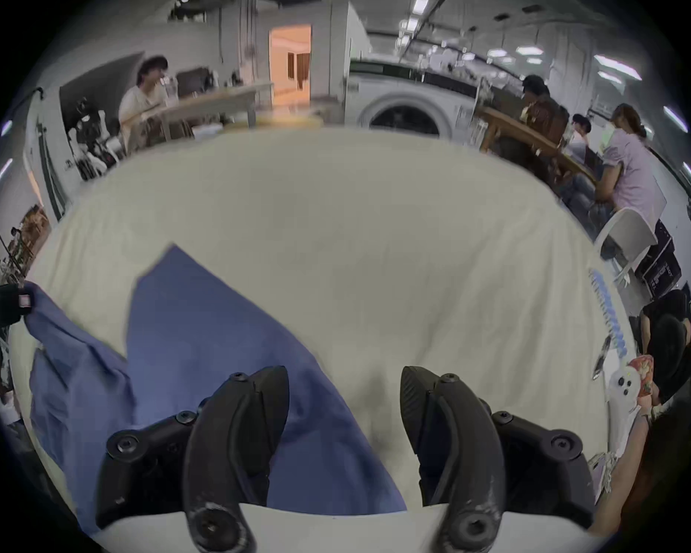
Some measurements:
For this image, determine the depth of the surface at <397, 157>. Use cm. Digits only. 40.6
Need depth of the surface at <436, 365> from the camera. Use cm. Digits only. 14.2
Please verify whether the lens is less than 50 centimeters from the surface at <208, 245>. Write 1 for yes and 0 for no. 1
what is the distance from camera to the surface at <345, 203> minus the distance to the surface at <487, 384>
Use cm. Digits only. 13.5
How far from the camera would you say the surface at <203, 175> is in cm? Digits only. 33.1
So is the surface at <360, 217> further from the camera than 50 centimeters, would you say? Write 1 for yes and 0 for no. 0
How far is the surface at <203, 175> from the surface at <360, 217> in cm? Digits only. 34.0
